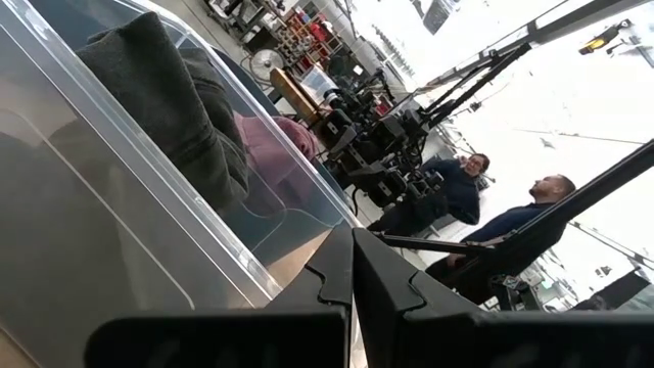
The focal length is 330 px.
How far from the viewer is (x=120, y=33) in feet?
0.60

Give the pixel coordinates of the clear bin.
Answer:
[123, 225]

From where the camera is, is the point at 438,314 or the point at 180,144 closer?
the point at 438,314

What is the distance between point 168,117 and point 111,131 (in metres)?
0.05

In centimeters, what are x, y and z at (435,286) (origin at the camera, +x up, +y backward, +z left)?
(-2.0, -6.7, -2.2)

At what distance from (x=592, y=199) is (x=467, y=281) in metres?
0.31

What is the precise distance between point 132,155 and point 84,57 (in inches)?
2.80

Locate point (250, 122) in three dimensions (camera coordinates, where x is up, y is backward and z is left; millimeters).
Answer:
(61, -310, 73)

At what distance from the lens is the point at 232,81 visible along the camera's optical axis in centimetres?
29.9

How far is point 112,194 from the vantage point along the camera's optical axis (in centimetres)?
15.1

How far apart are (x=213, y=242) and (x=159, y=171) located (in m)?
0.04

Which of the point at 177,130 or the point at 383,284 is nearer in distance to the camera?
the point at 383,284

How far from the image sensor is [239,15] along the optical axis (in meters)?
4.06

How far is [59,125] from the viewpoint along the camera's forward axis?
140 millimetres

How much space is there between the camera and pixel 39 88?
13.4 centimetres

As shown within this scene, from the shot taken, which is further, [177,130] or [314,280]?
[177,130]

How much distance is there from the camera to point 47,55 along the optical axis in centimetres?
13.0

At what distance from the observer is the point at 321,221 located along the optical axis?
326mm
